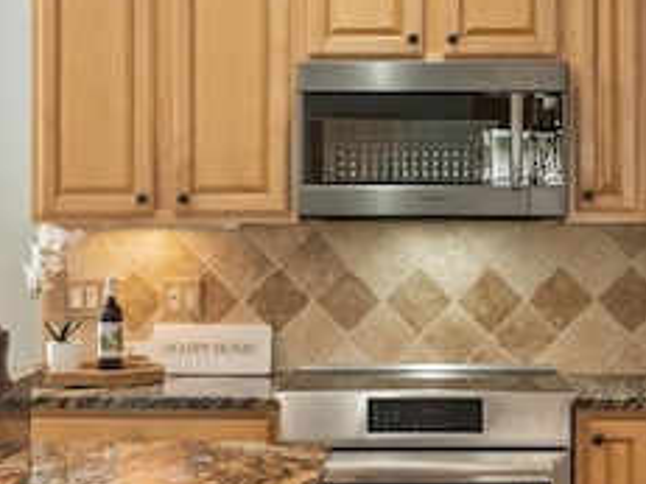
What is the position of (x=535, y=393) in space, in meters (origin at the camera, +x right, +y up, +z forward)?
(0.57, -0.40, 3.69)

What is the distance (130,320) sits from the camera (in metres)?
4.39

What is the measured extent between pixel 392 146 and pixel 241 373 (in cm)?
88

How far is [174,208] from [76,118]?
0.38m

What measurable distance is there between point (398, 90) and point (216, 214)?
634 millimetres

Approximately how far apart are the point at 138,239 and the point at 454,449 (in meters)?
1.27

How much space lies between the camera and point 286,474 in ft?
7.72

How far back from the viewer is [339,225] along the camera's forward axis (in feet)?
14.1

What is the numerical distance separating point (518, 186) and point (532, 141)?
133 mm

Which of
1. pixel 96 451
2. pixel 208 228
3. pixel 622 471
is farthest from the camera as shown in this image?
pixel 208 228

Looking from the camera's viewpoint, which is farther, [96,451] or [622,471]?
[622,471]

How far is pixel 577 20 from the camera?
3.89 metres

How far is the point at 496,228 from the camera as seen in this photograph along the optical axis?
4285 millimetres

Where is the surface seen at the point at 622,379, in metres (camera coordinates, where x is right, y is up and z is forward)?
(0.89, -0.41, 4.09)

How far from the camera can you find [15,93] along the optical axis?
14.7 feet

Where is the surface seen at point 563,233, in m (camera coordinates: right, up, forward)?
(0.74, 0.03, 4.26)

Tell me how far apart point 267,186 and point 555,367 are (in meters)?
1.07

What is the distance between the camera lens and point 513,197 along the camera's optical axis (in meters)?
3.85

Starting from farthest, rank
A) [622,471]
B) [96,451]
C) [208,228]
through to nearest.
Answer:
1. [208,228]
2. [622,471]
3. [96,451]

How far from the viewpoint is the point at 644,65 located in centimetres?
386

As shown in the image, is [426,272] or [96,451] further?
[426,272]

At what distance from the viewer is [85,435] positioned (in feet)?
12.6
